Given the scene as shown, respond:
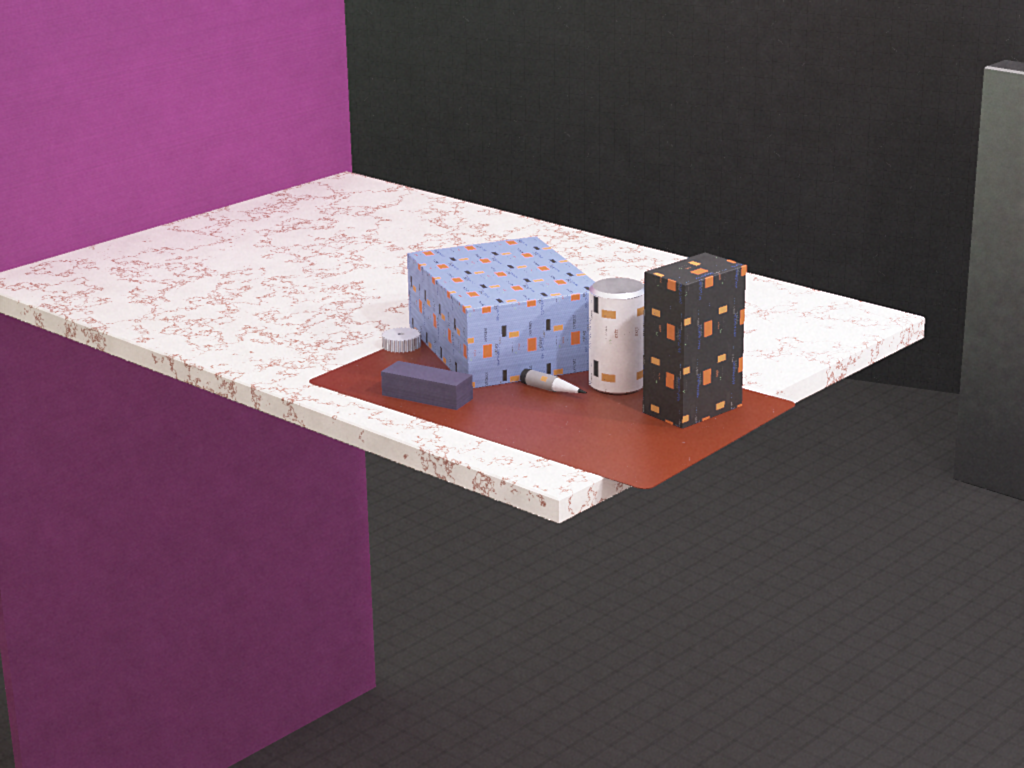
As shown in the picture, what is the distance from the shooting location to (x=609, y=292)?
220.9 centimetres

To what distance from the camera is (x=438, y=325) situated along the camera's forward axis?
2.349 m

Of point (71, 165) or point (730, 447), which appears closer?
point (71, 165)

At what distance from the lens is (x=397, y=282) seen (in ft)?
8.627

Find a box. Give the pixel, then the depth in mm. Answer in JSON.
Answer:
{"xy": [693, 339], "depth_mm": 2128}

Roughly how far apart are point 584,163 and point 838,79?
0.680m

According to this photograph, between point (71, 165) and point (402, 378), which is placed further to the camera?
point (71, 165)

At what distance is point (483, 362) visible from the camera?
2.267 meters

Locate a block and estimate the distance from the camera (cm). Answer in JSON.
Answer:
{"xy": [427, 385], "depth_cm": 222.4}

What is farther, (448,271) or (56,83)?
(56,83)

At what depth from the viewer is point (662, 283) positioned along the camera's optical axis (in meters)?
2.121

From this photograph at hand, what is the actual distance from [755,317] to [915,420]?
218.2cm

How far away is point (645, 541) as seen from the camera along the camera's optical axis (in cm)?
401.0

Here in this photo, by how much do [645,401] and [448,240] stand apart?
68.6cm

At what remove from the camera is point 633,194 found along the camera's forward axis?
486.6 cm

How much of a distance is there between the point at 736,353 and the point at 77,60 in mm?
1070

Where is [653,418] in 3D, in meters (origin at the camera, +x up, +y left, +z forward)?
(-0.038, -0.156, 2.186)

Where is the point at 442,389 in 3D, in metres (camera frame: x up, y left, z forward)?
(-0.006, 0.078, 2.216)

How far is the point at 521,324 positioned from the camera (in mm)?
2268
